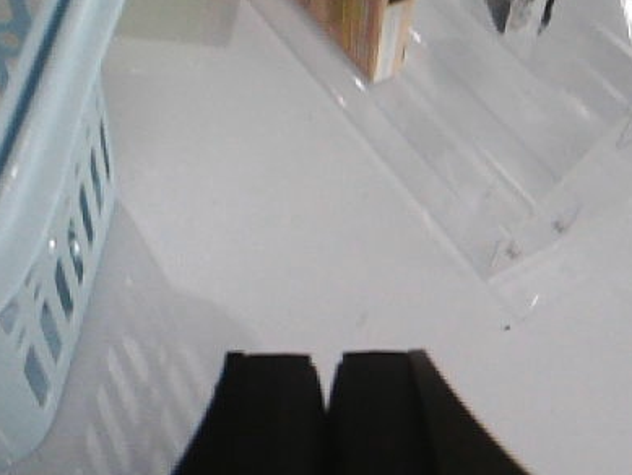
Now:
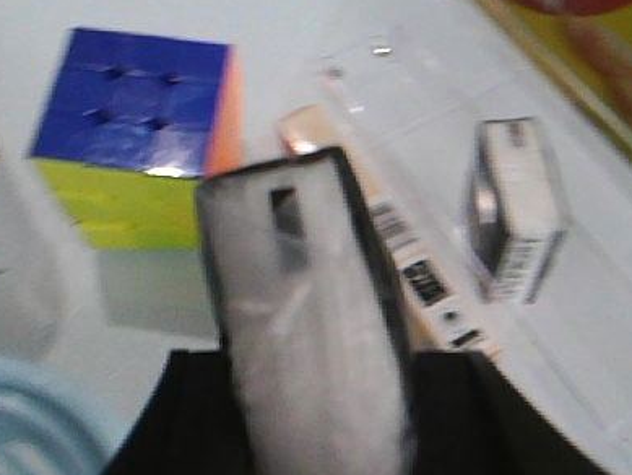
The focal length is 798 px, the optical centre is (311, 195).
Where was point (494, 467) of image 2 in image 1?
on the gripper
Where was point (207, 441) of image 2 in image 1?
on the gripper
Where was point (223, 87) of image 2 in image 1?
out of view
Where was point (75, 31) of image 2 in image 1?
out of view
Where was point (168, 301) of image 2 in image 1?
[139, 16]
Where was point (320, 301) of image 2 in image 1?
out of view
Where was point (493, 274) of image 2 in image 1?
out of view
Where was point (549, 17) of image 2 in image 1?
out of view
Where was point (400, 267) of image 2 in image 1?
out of view
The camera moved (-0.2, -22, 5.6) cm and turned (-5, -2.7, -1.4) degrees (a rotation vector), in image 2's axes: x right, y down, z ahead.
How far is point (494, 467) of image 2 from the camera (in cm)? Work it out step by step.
In image 1: it moves with the camera, so can't triangulate
Depth by eye ≈ 9.1 cm
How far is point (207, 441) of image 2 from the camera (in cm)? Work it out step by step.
In image 1: it moves with the camera, so can't triangulate
Depth by eye ≈ 9.6 cm
